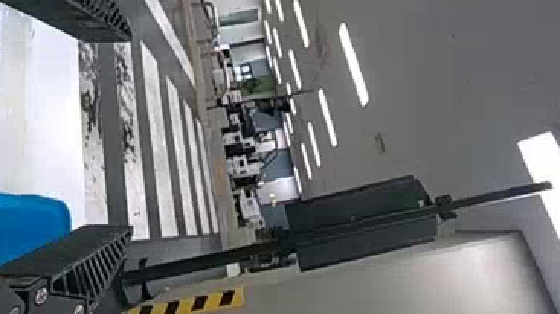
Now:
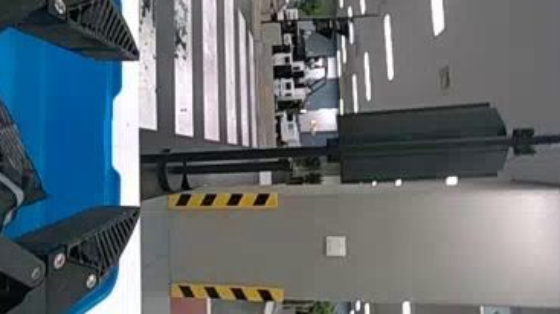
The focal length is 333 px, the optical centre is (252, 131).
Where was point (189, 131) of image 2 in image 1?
[145, 234]
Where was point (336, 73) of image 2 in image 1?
[286, 143]
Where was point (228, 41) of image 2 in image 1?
[176, 134]
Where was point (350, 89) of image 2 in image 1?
[301, 157]
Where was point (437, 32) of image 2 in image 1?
[363, 104]
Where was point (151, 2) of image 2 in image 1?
[97, 115]
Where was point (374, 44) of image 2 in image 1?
[315, 116]
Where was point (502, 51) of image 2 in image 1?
[418, 117]
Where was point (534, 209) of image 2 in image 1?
[477, 260]
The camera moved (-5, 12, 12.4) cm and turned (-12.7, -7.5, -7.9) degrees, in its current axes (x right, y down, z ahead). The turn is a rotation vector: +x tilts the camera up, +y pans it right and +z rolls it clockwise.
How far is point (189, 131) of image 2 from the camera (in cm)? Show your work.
Match in image 1: (145, 234)
Lens distortion: small
Without the rotation = (145, 234) rotated by (12.7, 7.5, 7.9) degrees = (187, 144)
Parallax in y = 144 - 131 = 13 px
Pixels from centre = 144 - 131 = 13 px
Depth = (focal length · move down - pixels from centre · move ahead) / parallax = (333 · 12 - 13 · 12.4) / 13 = (3996 - 161.2) / 13 = 3834.8 / 13 = 295.0 cm
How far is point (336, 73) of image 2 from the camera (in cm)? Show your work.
Match in image 1: (286, 143)
Lens distortion: small
Without the rotation = (286, 143) rotated by (12.7, 7.5, 7.9) degrees = (335, 76)
Parallax in y = 76 - 73 = 3 px, too small to triangulate
Depth by eye ≈ 836.1 cm
